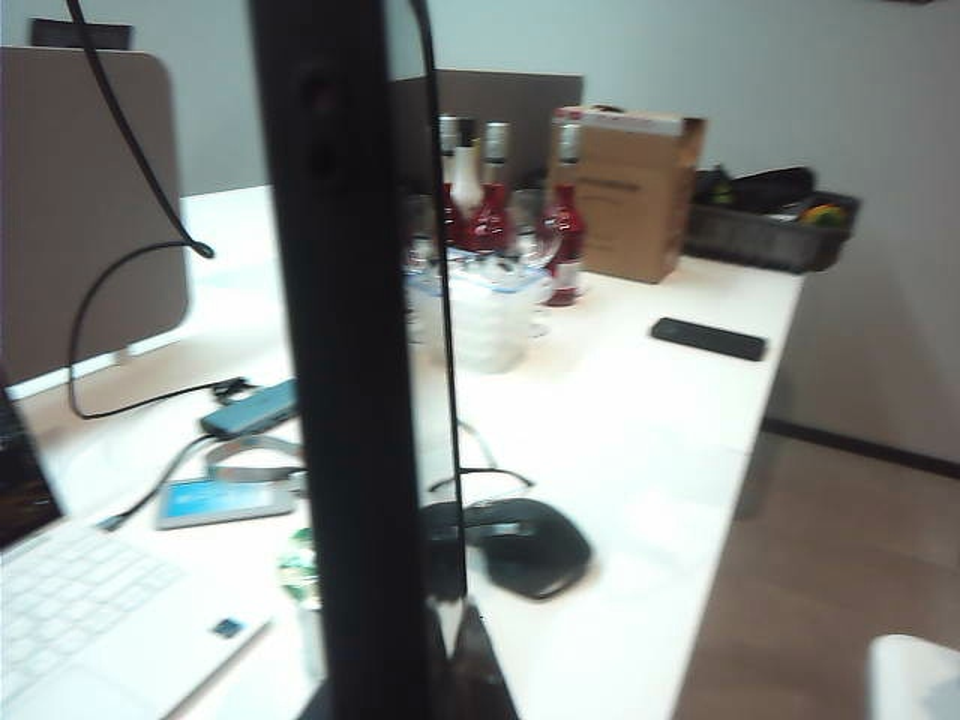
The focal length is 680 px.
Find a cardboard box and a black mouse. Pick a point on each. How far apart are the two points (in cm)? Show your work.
Cardboard box: pixel (638, 156), depth ≈ 122.8 cm
Black mouse: pixel (537, 554), depth ≈ 51.2 cm
Gap in the image plane ≈ 56.2 cm
Depth gap = 122.8 − 51.2 = 71.6 cm
Total distance = √(gap in the image plane² + depth gap²) = √(56.2² + 71.6²) = 91.0 cm
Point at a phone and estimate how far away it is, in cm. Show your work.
Location: (675, 330)
Opposite edges: (653, 327), (764, 350)
Apparent size = √((764 − 653)² + (350 − 327)²) = 113 px
True size ≈ 16.3 cm
Depth = focal length × true size ÷ apparent size = 680 × 16.3 ÷ 113 = 98.1 cm
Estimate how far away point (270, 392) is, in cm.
74.1
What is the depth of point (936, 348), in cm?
203.0
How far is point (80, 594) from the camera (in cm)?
46.7
